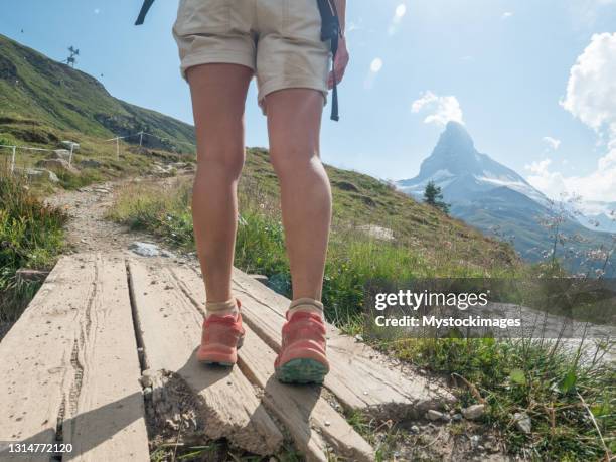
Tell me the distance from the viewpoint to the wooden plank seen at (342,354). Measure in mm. 1166 mm
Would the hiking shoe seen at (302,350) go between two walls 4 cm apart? no
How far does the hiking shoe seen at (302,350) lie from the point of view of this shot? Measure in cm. 97.4 cm
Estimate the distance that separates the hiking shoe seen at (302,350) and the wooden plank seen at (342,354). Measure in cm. 22.0 cm
